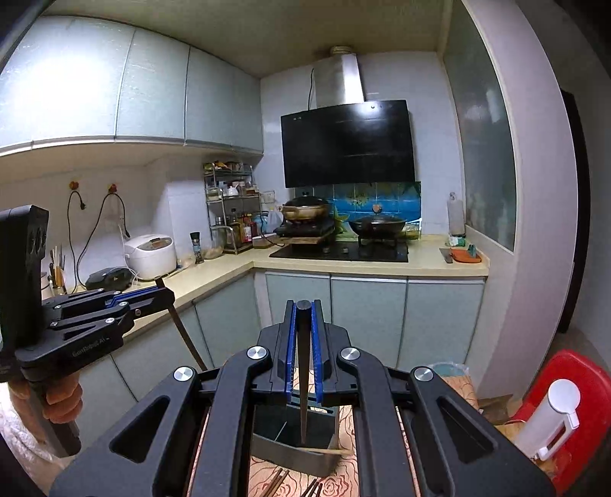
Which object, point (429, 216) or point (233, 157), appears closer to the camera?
point (429, 216)

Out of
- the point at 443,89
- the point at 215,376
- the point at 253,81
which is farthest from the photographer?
the point at 253,81

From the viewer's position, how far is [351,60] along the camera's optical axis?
1179 millimetres

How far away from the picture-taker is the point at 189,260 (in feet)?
4.044

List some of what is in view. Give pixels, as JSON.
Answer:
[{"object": "black chopstick", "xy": [304, 382]}]

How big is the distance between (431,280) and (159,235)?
1356 millimetres

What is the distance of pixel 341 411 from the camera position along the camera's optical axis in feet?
1.353

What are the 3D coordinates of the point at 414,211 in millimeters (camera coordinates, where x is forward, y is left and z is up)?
(1381, -718, 255)

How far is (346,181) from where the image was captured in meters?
1.403

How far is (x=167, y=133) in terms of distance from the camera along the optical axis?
912mm

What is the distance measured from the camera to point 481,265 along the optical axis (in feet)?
2.743

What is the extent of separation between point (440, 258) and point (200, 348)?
3.959 ft

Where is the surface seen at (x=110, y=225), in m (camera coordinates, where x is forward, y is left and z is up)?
(1.024, 1.129, 0.149)

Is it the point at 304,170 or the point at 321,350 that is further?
the point at 304,170

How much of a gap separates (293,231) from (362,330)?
2.129 feet

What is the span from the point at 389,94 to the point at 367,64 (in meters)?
0.291

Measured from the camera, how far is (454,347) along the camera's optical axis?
36.85 inches

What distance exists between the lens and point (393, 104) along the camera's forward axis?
3.760 feet
